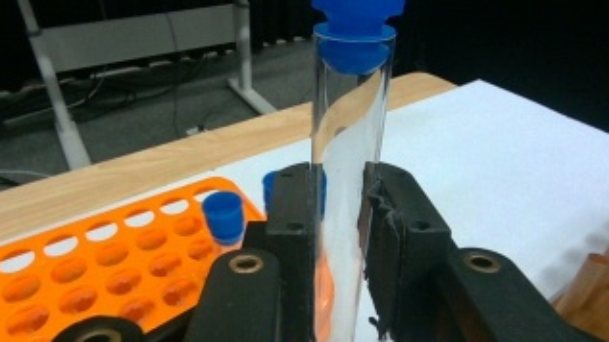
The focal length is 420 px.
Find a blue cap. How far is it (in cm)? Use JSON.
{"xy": [221, 206], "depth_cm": 16.7}
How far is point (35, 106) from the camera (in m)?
1.769
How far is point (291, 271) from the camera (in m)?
0.078
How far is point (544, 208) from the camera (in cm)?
35.8
